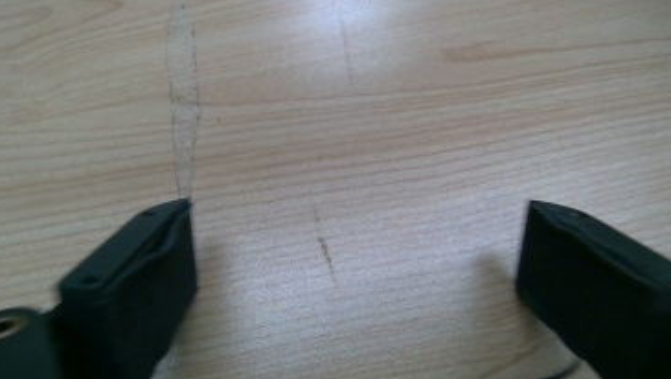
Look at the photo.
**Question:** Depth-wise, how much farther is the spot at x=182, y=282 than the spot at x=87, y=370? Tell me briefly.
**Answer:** Depth difference is 2.0 centimeters.

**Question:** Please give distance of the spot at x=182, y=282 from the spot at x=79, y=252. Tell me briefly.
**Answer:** About 4.4 centimeters.

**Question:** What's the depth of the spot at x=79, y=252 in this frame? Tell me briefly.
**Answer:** Depth: 10.5 centimeters.

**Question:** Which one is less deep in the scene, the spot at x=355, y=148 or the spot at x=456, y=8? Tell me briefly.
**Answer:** That would be the spot at x=355, y=148.

